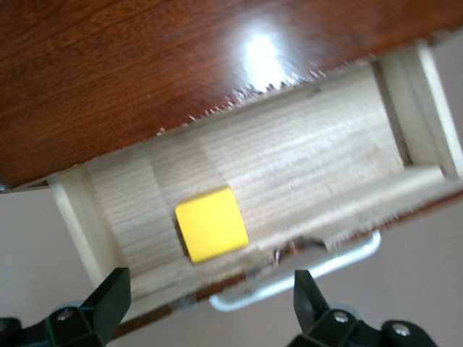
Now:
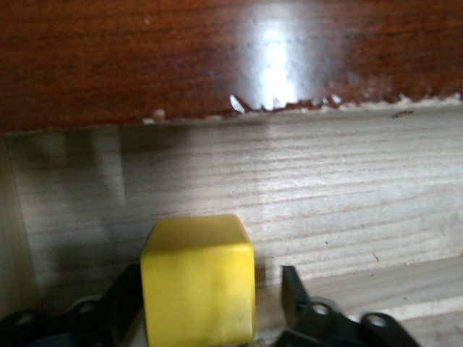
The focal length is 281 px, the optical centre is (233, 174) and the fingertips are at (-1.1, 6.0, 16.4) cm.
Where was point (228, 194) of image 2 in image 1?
[220, 172]
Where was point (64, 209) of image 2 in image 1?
[128, 206]
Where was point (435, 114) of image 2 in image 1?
[336, 87]
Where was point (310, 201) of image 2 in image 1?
[272, 163]
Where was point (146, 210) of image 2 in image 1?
[174, 194]
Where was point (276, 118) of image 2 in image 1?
[235, 117]
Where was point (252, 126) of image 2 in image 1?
[222, 128]
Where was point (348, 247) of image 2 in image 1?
[307, 187]
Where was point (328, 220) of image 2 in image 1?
[287, 172]
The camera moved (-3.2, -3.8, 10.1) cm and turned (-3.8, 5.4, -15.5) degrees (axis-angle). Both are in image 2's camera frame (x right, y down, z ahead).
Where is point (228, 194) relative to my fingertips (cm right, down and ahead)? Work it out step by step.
Same point in image 1: (220, 172)
Lens distortion: small
With the camera's turn undone = (220, 172) rotated by (3.8, -5.4, 15.5) degrees = (197, 146)
Shift in y = 146 − 194 = -48 px
Pixels from centre = 146 − 174 = -28 px
Depth = (focal length × move down − pixels from centre × move ahead) / shift = (281 × (-3.8) − (-28) × 10.1) / (-48) = (-1067.8 − (-282.8)) / (-48) = -785 / (-48) = 16.4 cm
Right of the camera = (x − centre x) × depth / focal length = (228 − 233) × 16.4 / 281 = -0.3 cm
Down from the camera = (y − centre y) × depth / focal length = (194 − 174) × 16.4 / 281 = 1.2 cm
Offset = (right, down, depth) − fingertips = (-0.3, 1.2, 16.4) − (-1.1, 6.0, 16.4) = (0.8, -4.8, 0.0) cm
Would the fingertips close on that exact spot? no
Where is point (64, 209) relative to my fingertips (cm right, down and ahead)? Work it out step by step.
Same point in image 1: (128, 206)
Lens distortion: small
With the camera's turn undone = (128, 206) rotated by (3.8, -5.4, 15.5) degrees = (95, 154)
Shift in y = 154 − 209 = -55 px
Pixels from centre = 154 − 174 = -20 px
Depth = (focal length × move down − pixels from centre × move ahead) / shift = (281 × (-3.8) − (-20) × 10.1) / (-55) = (-1067.8 − (-202)) / (-55) = -865.8 / (-55) = 15.7 cm
Right of the camera = (x − centre x) × depth / focal length = (64 − 233) × 15.7 / 281 = -9.4 cm
Down from the camera = (y − centre y) × depth / focal length = (209 − 174) × 15.7 / 281 = 2.0 cm
Offset = (right, down, depth) − fingertips = (-9.4, 2.0, 15.7) − (-1.1, 6.0, 16.4) = (-8.3, -4.0, -0.7) cm
Would the fingertips close on that exact spot? no
